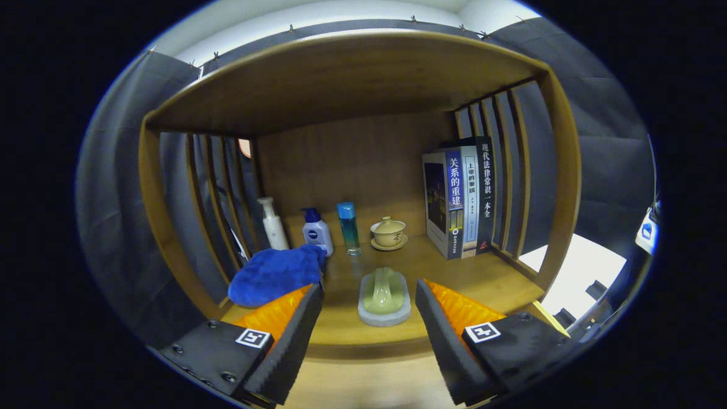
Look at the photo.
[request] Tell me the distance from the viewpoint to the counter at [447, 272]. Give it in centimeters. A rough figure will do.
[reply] It's about 34 cm away.
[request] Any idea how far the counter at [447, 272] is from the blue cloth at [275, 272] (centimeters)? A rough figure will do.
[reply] The distance is about 32 cm.
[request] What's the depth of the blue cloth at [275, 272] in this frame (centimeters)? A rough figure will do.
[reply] I'd estimate 32 cm.
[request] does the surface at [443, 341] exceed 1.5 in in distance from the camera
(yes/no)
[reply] Yes
